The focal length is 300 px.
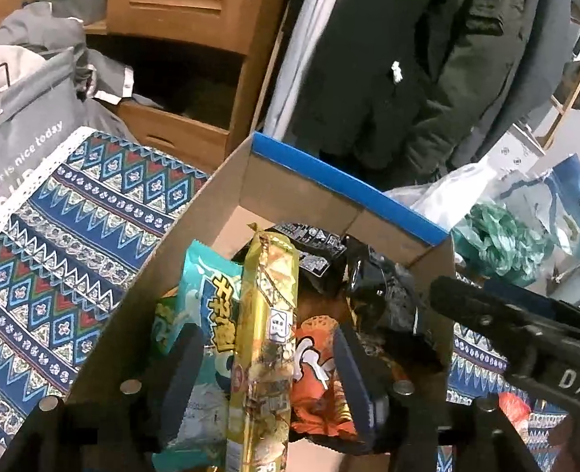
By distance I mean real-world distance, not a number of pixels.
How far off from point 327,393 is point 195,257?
5.31 inches

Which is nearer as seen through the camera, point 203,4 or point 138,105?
point 203,4

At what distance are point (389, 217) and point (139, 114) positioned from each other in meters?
0.71

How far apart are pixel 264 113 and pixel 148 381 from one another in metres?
0.73

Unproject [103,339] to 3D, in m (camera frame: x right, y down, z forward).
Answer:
(-0.108, 0.060, 0.139)

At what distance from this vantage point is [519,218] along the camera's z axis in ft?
1.69

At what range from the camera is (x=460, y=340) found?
1.097ft

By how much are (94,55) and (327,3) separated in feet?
2.05

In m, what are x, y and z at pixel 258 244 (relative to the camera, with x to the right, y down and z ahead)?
(-0.023, 0.006, 0.218)

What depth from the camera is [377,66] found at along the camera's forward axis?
424 mm

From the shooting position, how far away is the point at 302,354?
0.20 m

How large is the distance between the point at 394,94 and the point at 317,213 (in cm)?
32.3

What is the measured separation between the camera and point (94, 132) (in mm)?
352

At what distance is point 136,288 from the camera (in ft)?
0.54

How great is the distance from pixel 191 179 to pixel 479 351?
466mm

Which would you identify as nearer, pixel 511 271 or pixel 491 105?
pixel 491 105

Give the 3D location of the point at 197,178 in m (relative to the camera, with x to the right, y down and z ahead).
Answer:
(-0.118, -0.075, 0.360)

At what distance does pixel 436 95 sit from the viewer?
42.2 cm

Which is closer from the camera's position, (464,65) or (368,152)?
(464,65)

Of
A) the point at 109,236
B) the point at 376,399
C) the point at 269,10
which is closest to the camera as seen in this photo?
the point at 376,399

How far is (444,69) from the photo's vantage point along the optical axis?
0.40 metres

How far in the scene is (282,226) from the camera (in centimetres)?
30.2

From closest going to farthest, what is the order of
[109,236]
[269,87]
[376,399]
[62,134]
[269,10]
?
[376,399] < [109,236] < [62,134] < [269,10] < [269,87]
